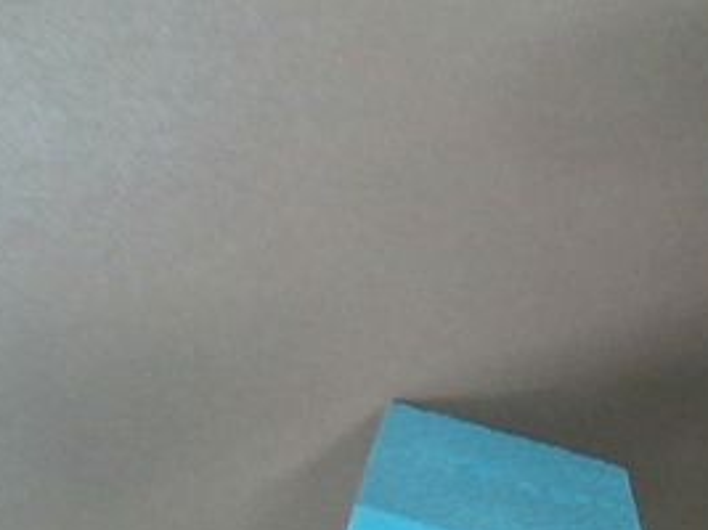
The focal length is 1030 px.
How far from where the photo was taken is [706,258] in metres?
0.227

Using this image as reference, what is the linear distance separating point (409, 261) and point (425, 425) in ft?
0.125

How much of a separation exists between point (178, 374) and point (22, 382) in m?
0.039

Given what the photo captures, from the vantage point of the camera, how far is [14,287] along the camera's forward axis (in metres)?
0.253

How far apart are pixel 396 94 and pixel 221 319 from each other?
6.7cm

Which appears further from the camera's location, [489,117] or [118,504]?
[118,504]

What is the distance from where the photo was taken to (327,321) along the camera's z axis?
0.243 m

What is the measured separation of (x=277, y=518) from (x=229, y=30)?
0.384 ft

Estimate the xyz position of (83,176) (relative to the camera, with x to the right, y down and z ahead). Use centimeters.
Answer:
(-6.1, -2.0, 24.4)

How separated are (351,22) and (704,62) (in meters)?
0.077

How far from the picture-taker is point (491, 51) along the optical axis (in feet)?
0.739

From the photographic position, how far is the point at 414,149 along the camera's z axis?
23.2 cm

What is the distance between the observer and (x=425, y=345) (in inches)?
9.50

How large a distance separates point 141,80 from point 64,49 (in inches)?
0.72

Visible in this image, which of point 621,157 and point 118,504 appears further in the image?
point 118,504

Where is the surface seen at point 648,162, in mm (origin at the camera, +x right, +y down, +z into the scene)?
(65, -23, 225)

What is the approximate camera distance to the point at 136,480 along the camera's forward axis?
259 millimetres

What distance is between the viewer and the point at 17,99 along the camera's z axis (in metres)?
0.243

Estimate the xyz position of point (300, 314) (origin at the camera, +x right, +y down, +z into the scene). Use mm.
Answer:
(-12, 12, 244)

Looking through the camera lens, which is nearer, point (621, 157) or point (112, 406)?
point (621, 157)

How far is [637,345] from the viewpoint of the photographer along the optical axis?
0.234m
